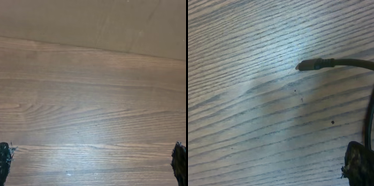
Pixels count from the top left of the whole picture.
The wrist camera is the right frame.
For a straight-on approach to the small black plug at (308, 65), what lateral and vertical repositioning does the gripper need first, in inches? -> About 2.0 inches to the right and 0.4 inches up.
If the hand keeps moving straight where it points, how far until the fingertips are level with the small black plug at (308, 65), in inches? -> 3.9 inches along the approach axis.
